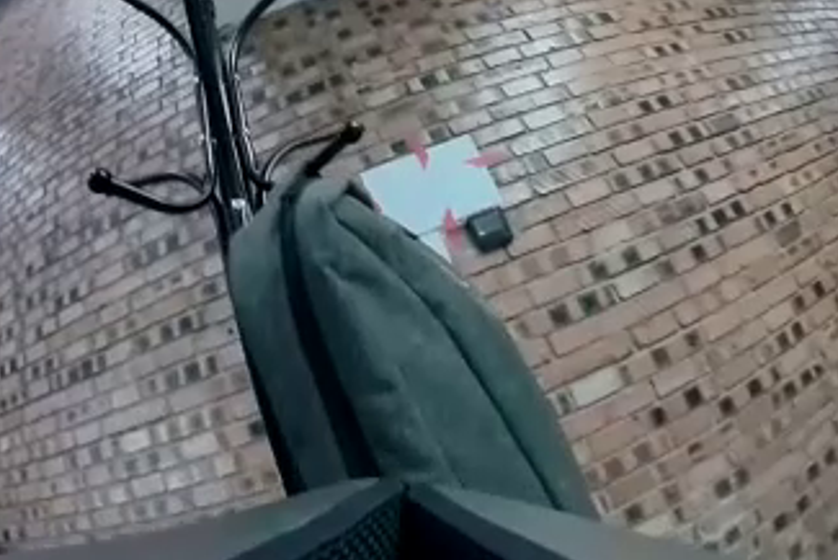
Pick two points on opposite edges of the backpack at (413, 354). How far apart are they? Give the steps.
Physical size ≈ 12.3 cm
Edge pixels: (269, 421), (494, 317)
Size in the image = sqrt((494 - 269)^2 + (421 - 317)^2) = 248 px
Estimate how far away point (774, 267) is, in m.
0.838
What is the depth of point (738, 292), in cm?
82.8
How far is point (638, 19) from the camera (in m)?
1.040
